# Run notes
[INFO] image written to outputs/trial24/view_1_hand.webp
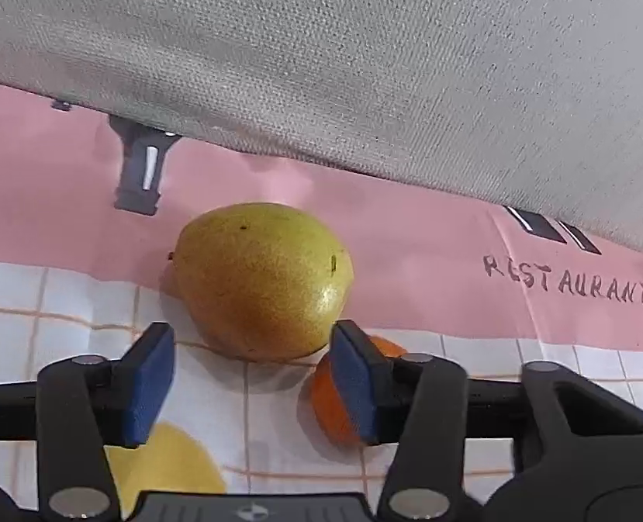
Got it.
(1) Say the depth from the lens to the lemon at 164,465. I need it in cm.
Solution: 18.5 cm
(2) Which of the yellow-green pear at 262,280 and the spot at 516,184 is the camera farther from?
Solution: the spot at 516,184
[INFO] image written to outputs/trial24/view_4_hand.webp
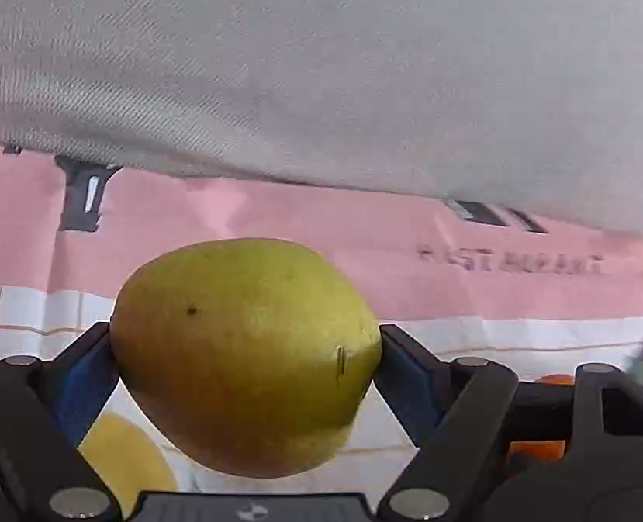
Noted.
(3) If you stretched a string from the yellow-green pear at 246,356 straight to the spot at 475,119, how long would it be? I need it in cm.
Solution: 32.1 cm
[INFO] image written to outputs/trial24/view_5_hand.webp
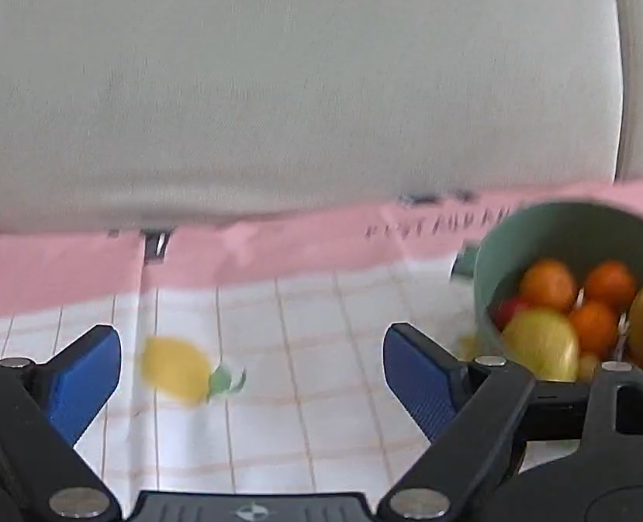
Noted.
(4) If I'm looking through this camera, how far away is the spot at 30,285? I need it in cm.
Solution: 47.8 cm
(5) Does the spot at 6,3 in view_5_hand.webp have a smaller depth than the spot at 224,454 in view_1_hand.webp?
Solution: no
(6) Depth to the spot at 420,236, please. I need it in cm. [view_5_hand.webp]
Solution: 52.4 cm
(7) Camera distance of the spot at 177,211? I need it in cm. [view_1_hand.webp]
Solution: 25.4 cm
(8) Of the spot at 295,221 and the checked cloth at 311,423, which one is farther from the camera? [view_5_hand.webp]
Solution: the spot at 295,221
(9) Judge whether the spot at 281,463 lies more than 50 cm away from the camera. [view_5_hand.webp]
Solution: no
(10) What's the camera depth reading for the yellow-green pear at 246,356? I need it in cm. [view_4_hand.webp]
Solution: 11.4 cm
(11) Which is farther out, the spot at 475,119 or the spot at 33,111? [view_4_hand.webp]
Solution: the spot at 475,119
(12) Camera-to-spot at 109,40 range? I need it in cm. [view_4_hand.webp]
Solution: 29.4 cm
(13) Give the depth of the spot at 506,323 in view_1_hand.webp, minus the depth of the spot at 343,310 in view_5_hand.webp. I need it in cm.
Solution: -15.2 cm
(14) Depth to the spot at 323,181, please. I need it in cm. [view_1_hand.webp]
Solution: 32.4 cm
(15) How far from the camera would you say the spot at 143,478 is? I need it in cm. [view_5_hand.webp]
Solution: 33.1 cm
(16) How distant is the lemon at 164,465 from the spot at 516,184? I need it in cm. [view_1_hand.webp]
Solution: 30.1 cm
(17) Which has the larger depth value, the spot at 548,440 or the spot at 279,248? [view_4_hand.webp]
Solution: the spot at 279,248
